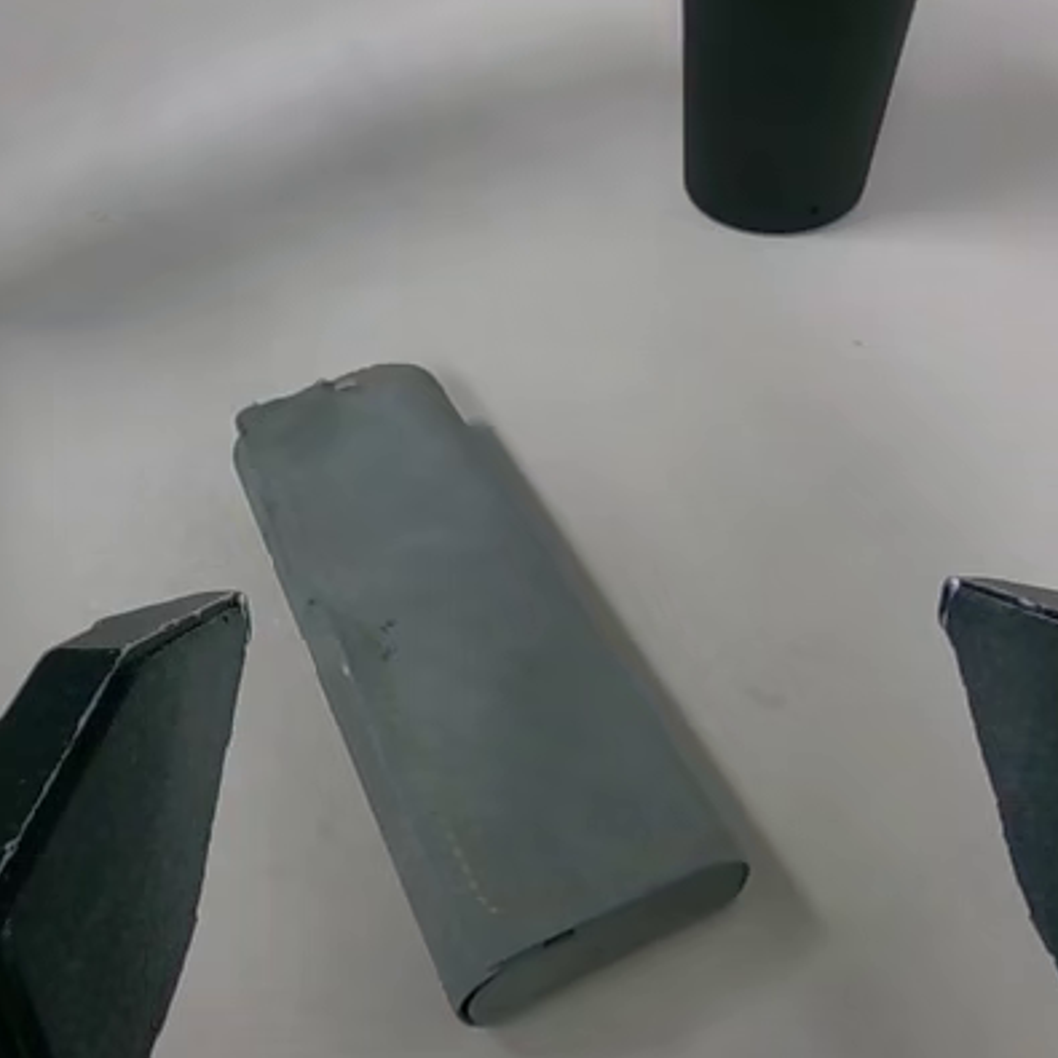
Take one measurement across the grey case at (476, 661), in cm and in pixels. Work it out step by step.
Physical size ≈ 5.7 cm
Edges: (341, 730), (587, 605)
Size in the image = √((587 − 341)² + (730 − 605)²) = 276 px
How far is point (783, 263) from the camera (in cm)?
32.6
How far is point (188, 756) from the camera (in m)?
0.09
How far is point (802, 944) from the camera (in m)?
0.20
